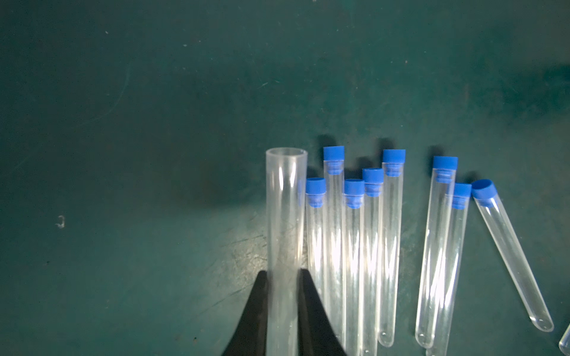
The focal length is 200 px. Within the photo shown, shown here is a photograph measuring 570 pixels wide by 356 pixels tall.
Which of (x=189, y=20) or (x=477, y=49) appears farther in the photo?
(x=477, y=49)

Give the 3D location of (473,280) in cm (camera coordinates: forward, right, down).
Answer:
(18.0, 17.2, 9.1)

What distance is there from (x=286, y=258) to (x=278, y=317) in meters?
0.022

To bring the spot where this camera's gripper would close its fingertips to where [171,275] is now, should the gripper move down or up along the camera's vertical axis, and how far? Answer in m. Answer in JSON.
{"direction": "down", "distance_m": 0.021}

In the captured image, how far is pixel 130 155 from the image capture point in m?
0.138

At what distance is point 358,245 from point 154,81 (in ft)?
0.619

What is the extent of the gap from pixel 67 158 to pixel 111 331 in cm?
12.2

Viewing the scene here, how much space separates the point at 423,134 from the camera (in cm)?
16.1

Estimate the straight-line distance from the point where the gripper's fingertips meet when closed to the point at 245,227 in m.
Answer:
0.064

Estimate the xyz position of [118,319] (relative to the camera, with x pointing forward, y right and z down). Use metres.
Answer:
(0.148, -0.122, 0.102)

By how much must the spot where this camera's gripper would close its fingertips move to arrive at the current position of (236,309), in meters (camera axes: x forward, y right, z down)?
(0.062, -0.036, 0.051)

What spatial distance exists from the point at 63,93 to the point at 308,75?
0.164 meters

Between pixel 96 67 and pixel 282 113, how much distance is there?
12.6 cm

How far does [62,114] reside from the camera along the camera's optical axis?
0.431 feet

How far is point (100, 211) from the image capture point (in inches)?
5.50

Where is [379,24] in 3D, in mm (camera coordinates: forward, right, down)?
(148, 72, -104)

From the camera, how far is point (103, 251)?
0.468 feet

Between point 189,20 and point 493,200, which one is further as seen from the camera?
point 493,200

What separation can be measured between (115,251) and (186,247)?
0.162 feet

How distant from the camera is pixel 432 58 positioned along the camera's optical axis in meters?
0.156

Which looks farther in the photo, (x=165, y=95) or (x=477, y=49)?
(x=477, y=49)

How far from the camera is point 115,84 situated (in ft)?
0.437

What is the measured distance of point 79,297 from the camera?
0.144 metres

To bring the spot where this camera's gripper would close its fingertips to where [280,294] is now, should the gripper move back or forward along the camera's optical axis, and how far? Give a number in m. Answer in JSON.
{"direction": "back", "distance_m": 0.017}

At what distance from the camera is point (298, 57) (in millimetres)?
144
